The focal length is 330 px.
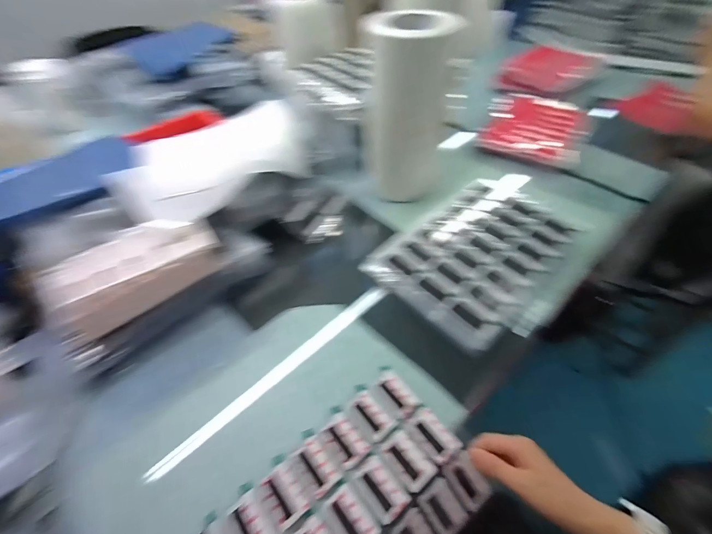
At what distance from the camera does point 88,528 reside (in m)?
0.38

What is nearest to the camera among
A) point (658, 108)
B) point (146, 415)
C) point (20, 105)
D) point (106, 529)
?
point (106, 529)

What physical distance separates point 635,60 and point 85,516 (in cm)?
161.5

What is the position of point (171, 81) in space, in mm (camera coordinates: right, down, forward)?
(-451, -455, 800)

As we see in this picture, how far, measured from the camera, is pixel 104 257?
1.538 feet

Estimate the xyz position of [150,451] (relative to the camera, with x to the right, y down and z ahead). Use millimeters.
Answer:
(-297, 267, 473)

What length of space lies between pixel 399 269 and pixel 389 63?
326 mm

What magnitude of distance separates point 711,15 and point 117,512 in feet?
5.45

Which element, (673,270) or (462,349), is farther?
(673,270)

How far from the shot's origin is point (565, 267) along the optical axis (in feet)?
1.61

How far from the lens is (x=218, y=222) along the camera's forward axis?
1.739ft

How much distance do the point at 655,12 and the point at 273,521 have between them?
5.383ft

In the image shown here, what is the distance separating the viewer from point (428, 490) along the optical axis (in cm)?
34.8

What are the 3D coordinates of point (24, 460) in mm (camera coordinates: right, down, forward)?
(-352, 206, 348)

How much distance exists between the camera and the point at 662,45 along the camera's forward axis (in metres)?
0.96

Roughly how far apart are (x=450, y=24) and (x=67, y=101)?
925mm

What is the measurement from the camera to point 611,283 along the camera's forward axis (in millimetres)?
886

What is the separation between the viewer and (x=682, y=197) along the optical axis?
0.72 meters

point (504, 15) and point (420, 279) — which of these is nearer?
point (420, 279)

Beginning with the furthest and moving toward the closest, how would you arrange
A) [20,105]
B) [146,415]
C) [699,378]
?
[699,378], [20,105], [146,415]

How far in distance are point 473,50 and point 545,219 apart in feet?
2.54

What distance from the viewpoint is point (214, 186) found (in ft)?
1.68

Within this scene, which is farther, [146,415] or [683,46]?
[683,46]
